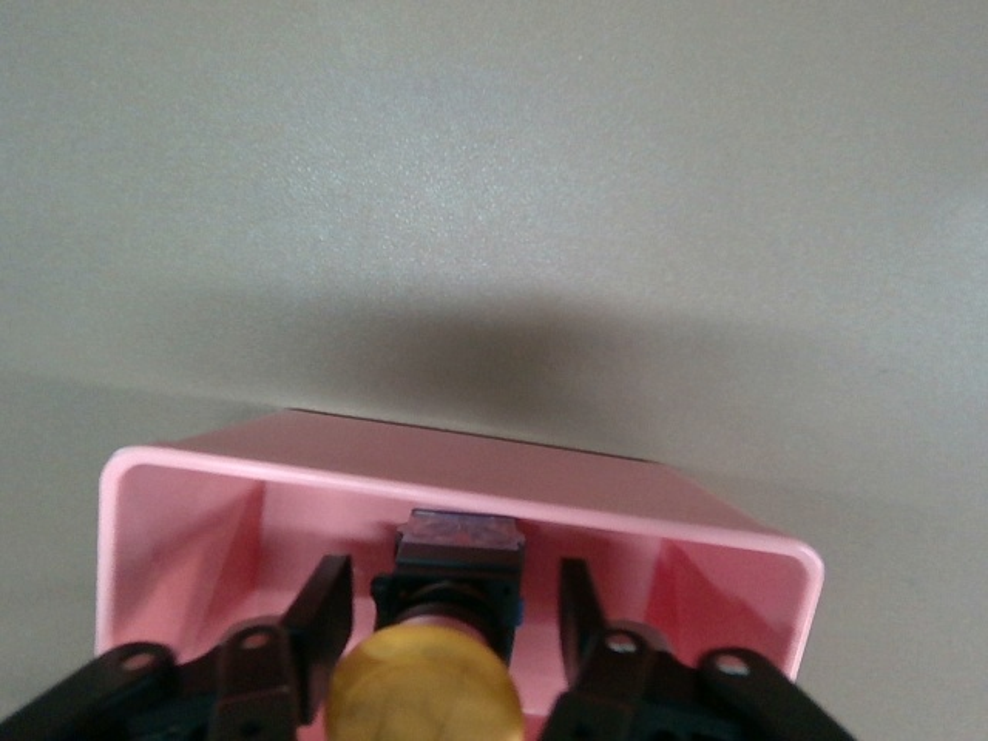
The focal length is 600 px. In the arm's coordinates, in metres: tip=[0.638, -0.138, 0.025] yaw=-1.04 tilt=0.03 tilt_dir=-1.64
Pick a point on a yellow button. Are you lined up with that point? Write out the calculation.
Yellow button: pixel (425, 680)
Going straight down, the gripper lands at: (458, 590)
Gap right in the image ≈ -0.004 m
Gap up in the image ≈ 0.011 m (measured parallel to the ground, though from here the point appears below the landing spot)
Image right, in the arm's axes = (cos(yaw), sin(yaw)) = (cos(-1.04), sin(-1.04)) = (0.506, -0.862)
Image up, in the arm's axes = (-sin(yaw), cos(yaw)) = (0.862, 0.506)
Move = gap right * image right + gap up * image up = -0.004 * (0.506, -0.862) + 0.011 * (0.862, 0.506) = (0.007, 0.009) m
Target = tip + move = (0.638, -0.138) + (0.007, 0.009) = (0.645, -0.129) m
Length of the move = sqrt(0.007^2 + 0.009^2) = 0.011 m
Lined up (within 0.02 m)? 0.011 < 0.02, so yes
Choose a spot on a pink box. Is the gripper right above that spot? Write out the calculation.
Pink box: pixel (170, 527)
Going straight down, the gripper lands at: (458, 590)
Gap right in the image ≈ -0.064 m
Gap up in the image ≈ 0.029 m
Image right, in the arm's axes = (cos(yaw), sin(yaw)) = (cos(-1.04), sin(-1.04)) = (0.506, -0.862)
Image up, in the arm's axes = (-sin(yaw), cos(yaw)) = (0.862, 0.506)
Move = gap right * image right + gap up * image up = -0.064 * (0.506, -0.862) + 0.029 * (0.862, 0.506) = (-0.007, 0.070) m
Target = tip + move = (0.638, -0.138) + (-0.007, 0.070) = (0.631, -0.068) m
Length of the move = sqrt((-0.007)^2 + 0.070^2) = 0.070 m
Lined up (within 0.02 m)? 0.070 >= 0.02, so no
